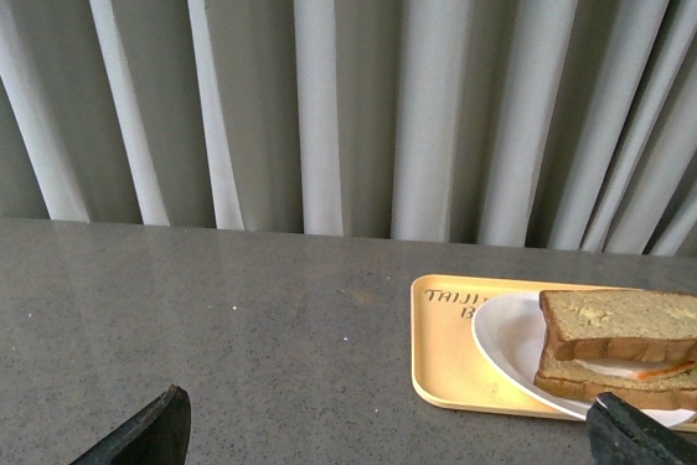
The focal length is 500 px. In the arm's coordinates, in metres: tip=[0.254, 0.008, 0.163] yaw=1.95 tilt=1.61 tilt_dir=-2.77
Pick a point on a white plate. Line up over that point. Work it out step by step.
White plate: pixel (509, 342)
Going straight down, the gripper lands: below the image
Error right in the image ~ 0.163 m
Error up in the image ~ 0.329 m
Image right, in the arm's axes = (cos(yaw), sin(yaw)) = (cos(1.95), sin(1.95)) = (-0.370, 0.929)
Image up, in the arm's axes = (-sin(yaw), cos(yaw)) = (-0.929, -0.370)
Move = error right * image right + error up * image up = 0.163 * (-0.370, 0.929) + 0.329 * (-0.929, -0.370) = (-0.366, 0.030) m
Target = tip + move = (0.254, 0.008) + (-0.366, 0.030) = (-0.112, 0.038) m
Length of the move = sqrt((-0.366)**2 + 0.030**2) = 0.367 m
Lined up before moving (within 0.02 m)? 0.367 >= 0.02, so no
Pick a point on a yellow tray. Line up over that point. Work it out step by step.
Yellow tray: pixel (447, 356)
Going straight down, the gripper lands: below the image
Error right in the image ~ 0.106 m
Error up in the image ~ 0.333 m
Image right, in the arm's axes = (cos(yaw), sin(yaw)) = (cos(1.95), sin(1.95)) = (-0.370, 0.929)
Image up, in the arm's axes = (-sin(yaw), cos(yaw)) = (-0.929, -0.370)
Move = error right * image right + error up * image up = 0.106 * (-0.370, 0.929) + 0.333 * (-0.929, -0.370) = (-0.349, -0.025) m
Target = tip + move = (0.254, 0.008) + (-0.349, -0.025) = (-0.095, -0.017) m
Length of the move = sqrt((-0.349)**2 + (-0.025)**2) = 0.350 m
Lined up before moving (within 0.02 m)? 0.350 >= 0.02, so no
